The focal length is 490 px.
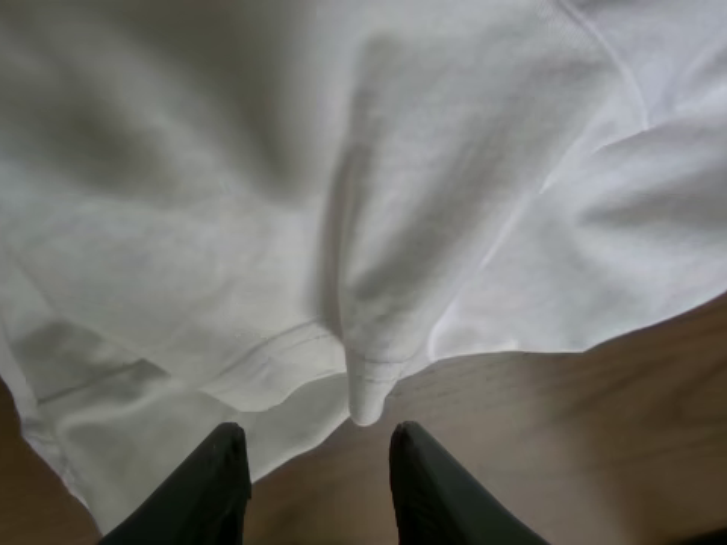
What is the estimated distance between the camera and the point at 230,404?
187 mm

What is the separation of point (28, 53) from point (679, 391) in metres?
0.28

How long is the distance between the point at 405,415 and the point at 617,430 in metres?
0.11

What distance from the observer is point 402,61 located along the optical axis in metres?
0.13

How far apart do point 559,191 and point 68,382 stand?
7.18 inches

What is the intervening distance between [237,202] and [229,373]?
0.218 ft

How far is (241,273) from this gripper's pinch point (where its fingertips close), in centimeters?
7.7

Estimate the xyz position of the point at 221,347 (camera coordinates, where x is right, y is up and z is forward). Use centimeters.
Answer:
(-5.0, -2.6, 16.9)

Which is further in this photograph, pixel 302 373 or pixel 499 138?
pixel 302 373

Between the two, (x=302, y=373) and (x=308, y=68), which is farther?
(x=302, y=373)

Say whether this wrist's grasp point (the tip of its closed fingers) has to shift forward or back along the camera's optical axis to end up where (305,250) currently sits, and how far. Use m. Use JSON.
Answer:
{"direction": "forward", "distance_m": 0.064}

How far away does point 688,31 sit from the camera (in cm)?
14.3

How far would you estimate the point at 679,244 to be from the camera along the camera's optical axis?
0.601 ft

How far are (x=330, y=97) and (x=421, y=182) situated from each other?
0.04 meters

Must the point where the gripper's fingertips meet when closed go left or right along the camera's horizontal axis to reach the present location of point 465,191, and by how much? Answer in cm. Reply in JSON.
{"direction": "right", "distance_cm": 4.0}

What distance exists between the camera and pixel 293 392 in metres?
0.19

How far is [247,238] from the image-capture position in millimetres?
152

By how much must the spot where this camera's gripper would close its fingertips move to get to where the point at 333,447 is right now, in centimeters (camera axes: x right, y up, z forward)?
(-0.4, -4.2, 11.8)

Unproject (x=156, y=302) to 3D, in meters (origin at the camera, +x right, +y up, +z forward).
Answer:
(-0.067, -0.010, 0.153)

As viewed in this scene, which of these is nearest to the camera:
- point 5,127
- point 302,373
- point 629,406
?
point 5,127

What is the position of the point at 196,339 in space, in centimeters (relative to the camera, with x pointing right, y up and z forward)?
(-5.8, -2.3, 16.5)

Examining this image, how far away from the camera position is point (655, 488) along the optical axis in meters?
0.29

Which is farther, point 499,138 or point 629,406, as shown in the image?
point 629,406

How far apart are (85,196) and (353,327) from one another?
0.09m

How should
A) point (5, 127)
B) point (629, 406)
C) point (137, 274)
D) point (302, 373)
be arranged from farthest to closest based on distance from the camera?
point (629, 406), point (302, 373), point (137, 274), point (5, 127)

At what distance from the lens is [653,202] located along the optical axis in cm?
17.6

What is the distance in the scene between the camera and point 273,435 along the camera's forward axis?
19.9cm
